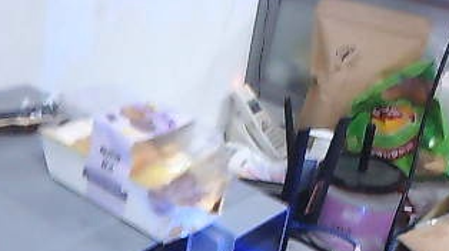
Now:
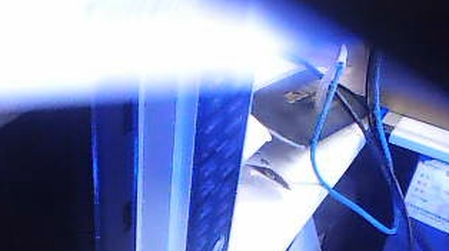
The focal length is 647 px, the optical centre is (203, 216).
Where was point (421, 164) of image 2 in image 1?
out of view
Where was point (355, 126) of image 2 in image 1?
out of view
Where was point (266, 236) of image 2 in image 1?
out of view
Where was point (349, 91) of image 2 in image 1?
out of view
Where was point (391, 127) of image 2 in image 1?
out of view
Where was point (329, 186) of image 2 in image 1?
out of view
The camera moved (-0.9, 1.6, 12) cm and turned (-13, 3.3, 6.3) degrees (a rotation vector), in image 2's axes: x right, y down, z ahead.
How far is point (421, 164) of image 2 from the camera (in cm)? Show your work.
Match in image 1: out of view, so can't triangulate
Estimated depth ≈ 77.2 cm
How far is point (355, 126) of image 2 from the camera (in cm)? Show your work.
Match in image 1: out of view, so can't triangulate
Estimated depth ≈ 76.0 cm
